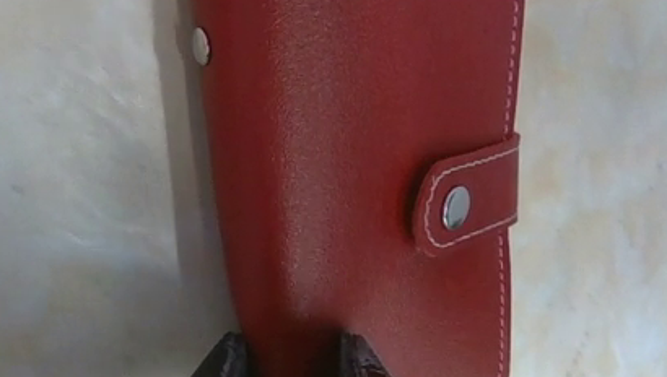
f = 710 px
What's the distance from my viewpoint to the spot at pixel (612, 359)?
About 24.9 cm

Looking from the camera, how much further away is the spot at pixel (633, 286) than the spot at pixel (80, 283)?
About 12.4 cm

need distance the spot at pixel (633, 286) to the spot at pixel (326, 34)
About 17.3 cm

